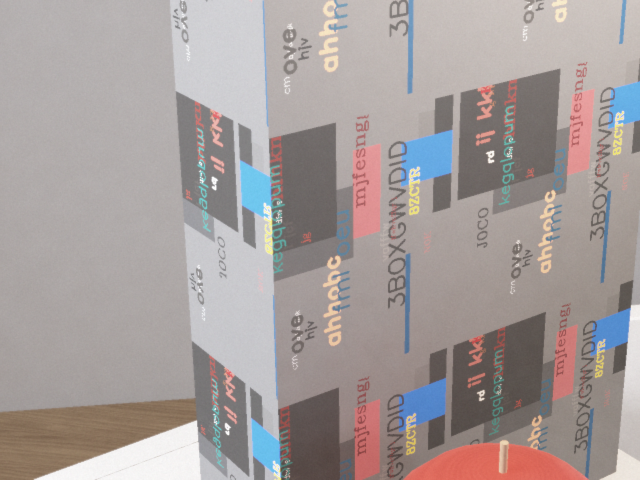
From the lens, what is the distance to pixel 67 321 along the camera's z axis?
3.149 metres

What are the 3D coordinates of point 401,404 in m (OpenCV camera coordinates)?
(0.028, 0.056, 0.447)

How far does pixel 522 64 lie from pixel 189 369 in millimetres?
2863

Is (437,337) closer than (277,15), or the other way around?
(277,15)

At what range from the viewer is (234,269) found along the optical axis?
16.44 inches

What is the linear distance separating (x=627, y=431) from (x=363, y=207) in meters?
0.328

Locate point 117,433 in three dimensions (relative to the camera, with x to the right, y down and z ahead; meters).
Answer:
(-0.480, 0.459, 3.131)

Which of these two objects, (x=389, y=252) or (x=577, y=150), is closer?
(x=389, y=252)

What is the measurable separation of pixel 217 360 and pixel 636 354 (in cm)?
29.2

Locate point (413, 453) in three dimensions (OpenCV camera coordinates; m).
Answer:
(0.033, 0.074, 0.459)

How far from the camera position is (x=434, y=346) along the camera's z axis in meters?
0.447

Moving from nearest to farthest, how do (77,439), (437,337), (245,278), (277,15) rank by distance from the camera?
1. (277,15)
2. (245,278)
3. (437,337)
4. (77,439)

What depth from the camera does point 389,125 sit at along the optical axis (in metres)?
0.403

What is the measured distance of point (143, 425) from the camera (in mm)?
3162

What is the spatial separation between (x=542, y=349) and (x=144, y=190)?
260.5 centimetres

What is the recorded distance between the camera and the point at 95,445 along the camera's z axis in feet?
10.123

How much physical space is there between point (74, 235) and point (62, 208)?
7.2 cm

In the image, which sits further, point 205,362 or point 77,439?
point 77,439

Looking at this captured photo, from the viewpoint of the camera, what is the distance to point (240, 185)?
40.0 centimetres

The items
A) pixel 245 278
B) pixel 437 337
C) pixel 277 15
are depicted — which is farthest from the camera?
pixel 437 337

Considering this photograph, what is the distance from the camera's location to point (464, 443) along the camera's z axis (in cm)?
47.3

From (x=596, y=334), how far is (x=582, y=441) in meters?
0.046

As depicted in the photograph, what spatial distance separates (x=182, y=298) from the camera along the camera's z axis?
3.158 meters
